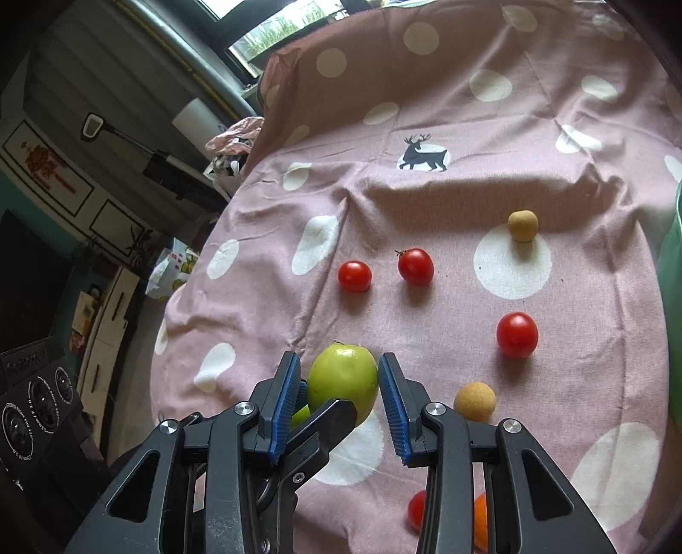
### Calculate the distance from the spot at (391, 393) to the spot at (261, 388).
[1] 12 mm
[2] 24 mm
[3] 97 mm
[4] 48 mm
[4] 48 mm

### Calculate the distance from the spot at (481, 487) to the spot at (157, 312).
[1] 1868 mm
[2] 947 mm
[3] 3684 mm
[1] 1868 mm

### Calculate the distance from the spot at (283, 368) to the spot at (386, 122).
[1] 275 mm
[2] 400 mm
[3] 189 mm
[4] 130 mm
[2] 400 mm

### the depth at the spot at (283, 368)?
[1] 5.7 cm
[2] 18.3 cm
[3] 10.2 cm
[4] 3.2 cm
[3] 10.2 cm

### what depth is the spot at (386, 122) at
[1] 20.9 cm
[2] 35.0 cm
[2] 35.0 cm

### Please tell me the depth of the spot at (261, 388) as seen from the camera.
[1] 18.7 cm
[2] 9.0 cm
[2] 9.0 cm

